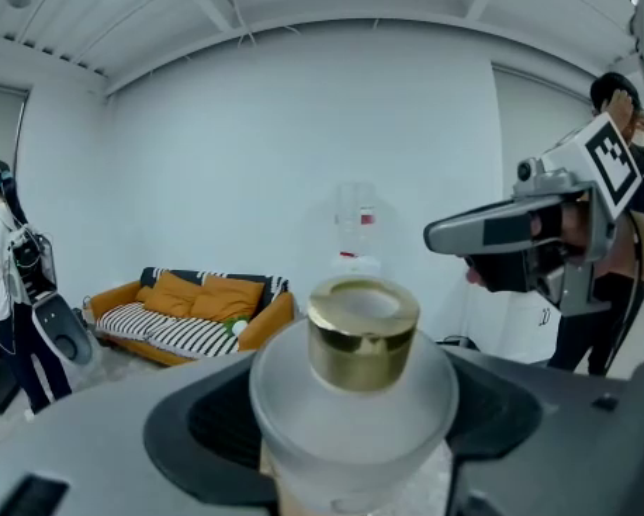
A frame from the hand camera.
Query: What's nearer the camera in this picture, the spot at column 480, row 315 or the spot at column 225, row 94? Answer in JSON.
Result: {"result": "spot at column 480, row 315"}
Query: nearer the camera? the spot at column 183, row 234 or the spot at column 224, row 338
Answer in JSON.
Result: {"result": "spot at column 224, row 338"}
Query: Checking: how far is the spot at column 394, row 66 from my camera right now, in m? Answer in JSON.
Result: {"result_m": 1.24}
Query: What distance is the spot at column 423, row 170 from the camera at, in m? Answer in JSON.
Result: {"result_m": 1.39}
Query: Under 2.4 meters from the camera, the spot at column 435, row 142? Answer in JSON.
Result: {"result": true}
